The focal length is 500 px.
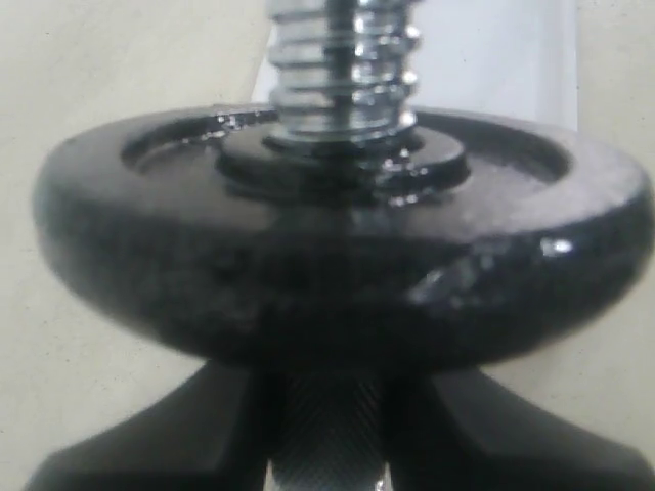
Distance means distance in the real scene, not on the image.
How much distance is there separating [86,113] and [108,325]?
19.1 cm

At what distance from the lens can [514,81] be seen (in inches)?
12.31

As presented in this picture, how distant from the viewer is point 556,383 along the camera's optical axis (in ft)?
0.76

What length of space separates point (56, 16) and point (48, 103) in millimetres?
117

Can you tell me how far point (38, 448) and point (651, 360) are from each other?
32.0 centimetres

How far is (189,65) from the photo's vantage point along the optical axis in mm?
404

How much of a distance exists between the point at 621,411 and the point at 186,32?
0.40 meters

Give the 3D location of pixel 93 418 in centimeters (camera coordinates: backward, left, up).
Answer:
(-28.6, 13.0, -11.0)

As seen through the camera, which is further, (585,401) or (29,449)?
(29,449)

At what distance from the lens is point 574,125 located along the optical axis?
0.29 m

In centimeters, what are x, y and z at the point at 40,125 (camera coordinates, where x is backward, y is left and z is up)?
(-42.1, 23.6, 8.1)

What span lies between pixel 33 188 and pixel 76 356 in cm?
14.7

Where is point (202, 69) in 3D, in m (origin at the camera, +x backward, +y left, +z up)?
(-0.397, 0.097, 0.121)

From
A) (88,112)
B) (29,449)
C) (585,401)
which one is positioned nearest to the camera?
(585,401)

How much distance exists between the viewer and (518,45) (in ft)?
1.06

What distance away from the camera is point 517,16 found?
1.099ft

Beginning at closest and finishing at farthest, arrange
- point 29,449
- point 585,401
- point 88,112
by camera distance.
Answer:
point 585,401 < point 29,449 < point 88,112

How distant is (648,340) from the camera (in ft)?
0.76

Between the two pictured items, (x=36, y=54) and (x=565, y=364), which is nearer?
(x=565, y=364)

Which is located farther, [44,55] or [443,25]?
[44,55]

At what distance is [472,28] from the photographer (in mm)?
341

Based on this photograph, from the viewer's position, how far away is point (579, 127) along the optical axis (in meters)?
0.29

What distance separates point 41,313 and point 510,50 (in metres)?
0.35
